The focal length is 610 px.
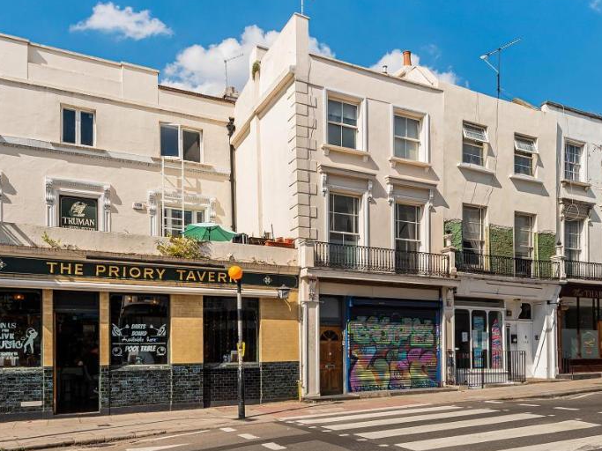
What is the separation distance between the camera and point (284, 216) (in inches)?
797

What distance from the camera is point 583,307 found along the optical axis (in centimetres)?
2473

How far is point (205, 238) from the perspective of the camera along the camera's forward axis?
19619 mm

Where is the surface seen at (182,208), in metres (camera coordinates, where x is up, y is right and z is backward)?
(0.59, -4.20, -22.51)

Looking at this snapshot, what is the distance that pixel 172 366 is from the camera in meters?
16.5

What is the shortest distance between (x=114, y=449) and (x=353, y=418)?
4956mm

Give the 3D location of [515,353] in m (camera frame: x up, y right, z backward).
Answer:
(-4.98, 8.33, -22.89)

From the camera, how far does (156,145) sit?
73.0 ft

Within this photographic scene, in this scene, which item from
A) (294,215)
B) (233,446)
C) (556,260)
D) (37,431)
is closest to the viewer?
(233,446)

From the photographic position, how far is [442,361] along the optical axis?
20594mm

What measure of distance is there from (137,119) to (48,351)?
9.50 meters

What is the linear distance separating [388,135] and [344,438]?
12899 millimetres

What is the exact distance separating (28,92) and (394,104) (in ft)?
39.2

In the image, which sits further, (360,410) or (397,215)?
(397,215)

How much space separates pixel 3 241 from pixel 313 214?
860 centimetres

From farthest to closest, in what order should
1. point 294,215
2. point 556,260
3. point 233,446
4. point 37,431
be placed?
point 556,260 → point 294,215 → point 37,431 → point 233,446

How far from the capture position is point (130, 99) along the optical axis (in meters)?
22.1

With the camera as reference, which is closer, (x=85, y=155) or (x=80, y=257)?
(x=80, y=257)

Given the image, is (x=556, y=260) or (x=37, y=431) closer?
(x=37, y=431)

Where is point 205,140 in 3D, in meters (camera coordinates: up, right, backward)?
(3.17, -3.52, -23.70)

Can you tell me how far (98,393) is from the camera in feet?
51.6

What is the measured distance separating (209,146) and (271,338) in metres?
8.83

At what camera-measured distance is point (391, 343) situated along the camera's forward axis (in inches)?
786
